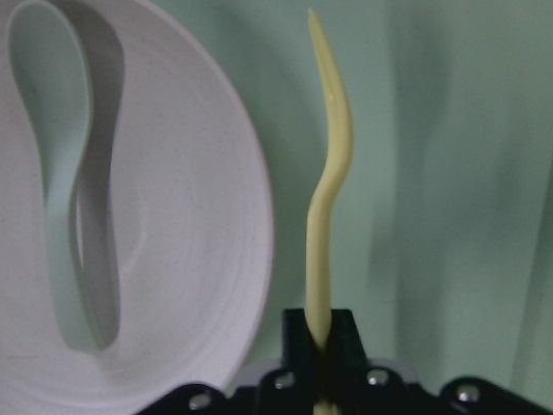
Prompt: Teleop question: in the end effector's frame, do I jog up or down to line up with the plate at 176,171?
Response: Up.

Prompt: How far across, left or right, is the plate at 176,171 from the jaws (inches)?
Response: 2.2 in to the left.

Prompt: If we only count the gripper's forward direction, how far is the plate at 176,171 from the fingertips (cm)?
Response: Roughly 4.7 cm.

